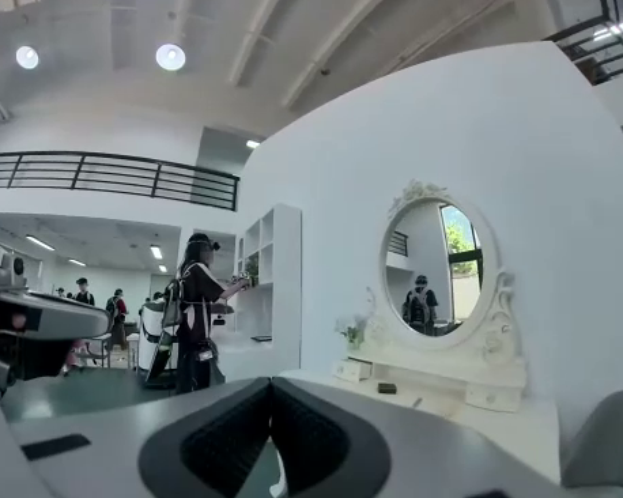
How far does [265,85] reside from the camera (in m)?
4.47

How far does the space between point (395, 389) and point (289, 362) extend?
94.6cm

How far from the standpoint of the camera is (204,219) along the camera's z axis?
3464 millimetres

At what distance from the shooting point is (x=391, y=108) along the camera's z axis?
110.4 cm

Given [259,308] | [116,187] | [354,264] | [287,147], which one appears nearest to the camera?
[354,264]

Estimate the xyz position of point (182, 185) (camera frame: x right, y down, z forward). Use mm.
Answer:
(-2459, -1323, 3491)

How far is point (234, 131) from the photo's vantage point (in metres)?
4.69

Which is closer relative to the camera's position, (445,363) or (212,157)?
(445,363)

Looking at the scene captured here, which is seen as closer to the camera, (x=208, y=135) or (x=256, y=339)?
(x=256, y=339)

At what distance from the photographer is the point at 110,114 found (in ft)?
9.92

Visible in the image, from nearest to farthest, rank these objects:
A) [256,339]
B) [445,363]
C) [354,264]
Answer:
[445,363], [354,264], [256,339]

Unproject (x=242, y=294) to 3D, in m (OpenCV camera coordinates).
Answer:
(-0.749, 0.500, 2.128)

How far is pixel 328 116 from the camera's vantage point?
5.490ft

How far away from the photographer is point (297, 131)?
214.0 cm

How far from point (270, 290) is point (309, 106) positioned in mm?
5254

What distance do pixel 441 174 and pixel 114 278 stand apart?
6317mm

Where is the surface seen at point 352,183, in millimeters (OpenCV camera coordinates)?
(268, -417, 1308)

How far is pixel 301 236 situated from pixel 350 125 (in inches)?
36.23

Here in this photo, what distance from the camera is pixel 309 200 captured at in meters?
1.71

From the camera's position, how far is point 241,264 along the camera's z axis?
7.253 feet

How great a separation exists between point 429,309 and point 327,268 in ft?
2.32

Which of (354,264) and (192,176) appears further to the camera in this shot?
(192,176)

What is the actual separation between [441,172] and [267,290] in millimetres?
1503
